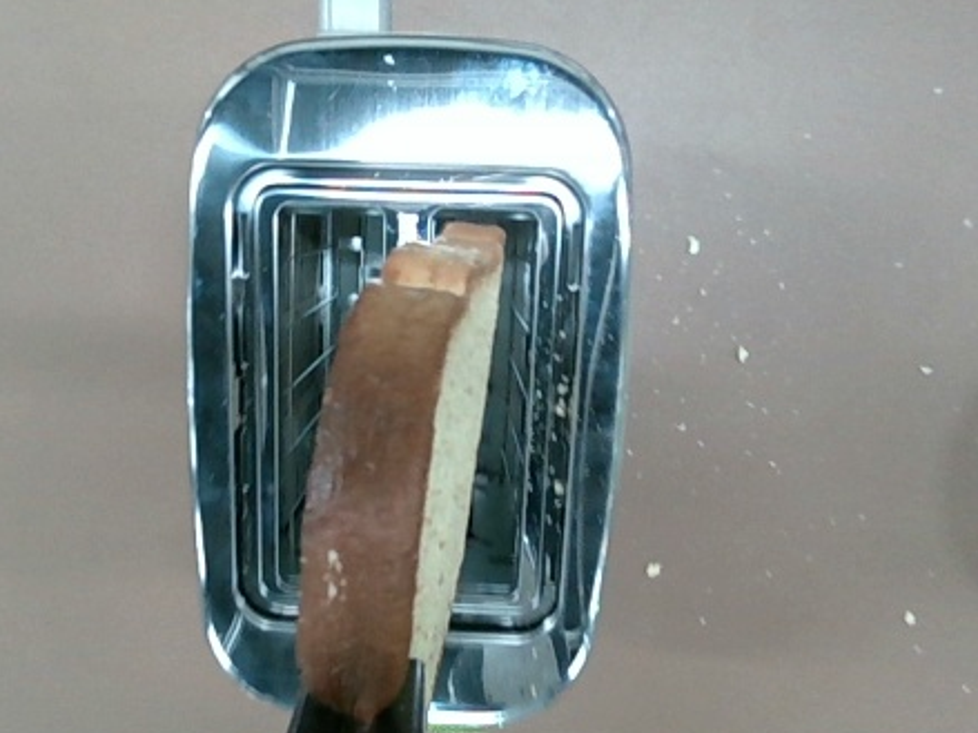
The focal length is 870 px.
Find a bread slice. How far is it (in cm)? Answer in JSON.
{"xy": [402, 406], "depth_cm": 13.4}
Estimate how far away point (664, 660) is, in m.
0.510
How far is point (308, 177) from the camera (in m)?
0.283
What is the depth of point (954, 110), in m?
0.441
